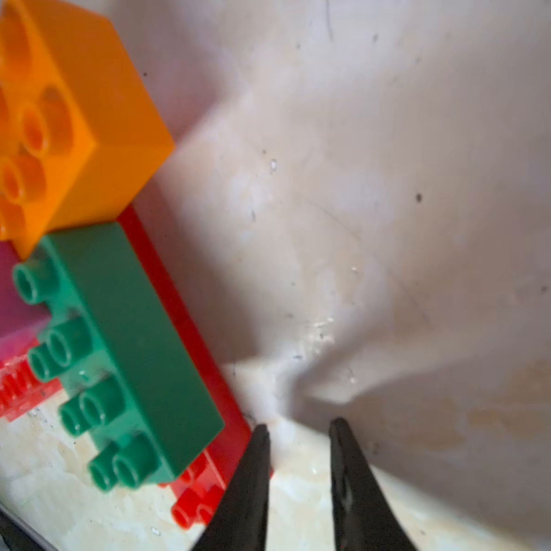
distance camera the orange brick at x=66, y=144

The orange brick at x=66, y=144 is at a depth of 5.9cm.

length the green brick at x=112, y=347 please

Taking its longest dimension, the green brick at x=112, y=347 measures about 6.3cm.

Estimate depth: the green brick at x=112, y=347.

The photo places the green brick at x=112, y=347 at a depth of 7.5cm.

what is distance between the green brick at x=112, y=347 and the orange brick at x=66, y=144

Going straight from the green brick at x=112, y=347 to the orange brick at x=66, y=144 covers 4.3cm.

